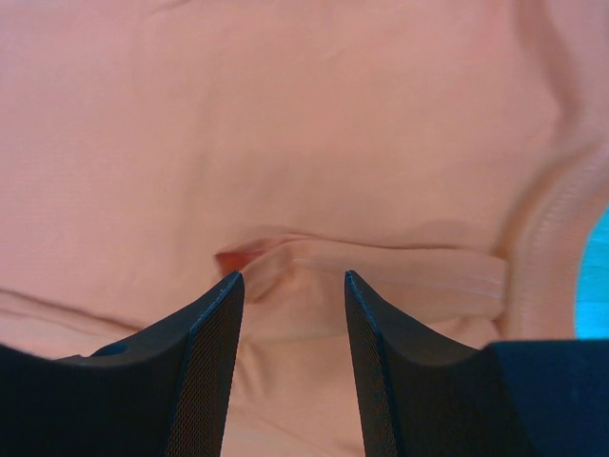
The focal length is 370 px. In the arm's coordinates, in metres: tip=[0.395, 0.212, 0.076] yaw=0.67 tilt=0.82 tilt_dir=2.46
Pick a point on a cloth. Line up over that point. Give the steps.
Cloth: pixel (415, 145)
Spot straight below the gripper: (314, 262)
Error right in the picture ≈ 0.050 m
Error up in the picture ≈ 0.058 m
Picture right, in the arm's axes = (cos(yaw), sin(yaw)) = (cos(0.67), sin(0.67)) = (0.784, 0.621)
Picture up, in the arm's axes = (-sin(yaw), cos(yaw)) = (-0.621, 0.784)
Move = error right × picture right + error up × picture up = 0.050 × (0.784, 0.621) + 0.058 × (-0.621, 0.784) = (0.003, 0.077) m
New position = tip + move = (0.395, 0.212) + (0.003, 0.077) = (0.398, 0.289) m
Length of the move = √(0.003² + 0.077²) = 0.077 m
Lined up before moving (within 0.02 m)? 0.077 ≥ 0.02, so no
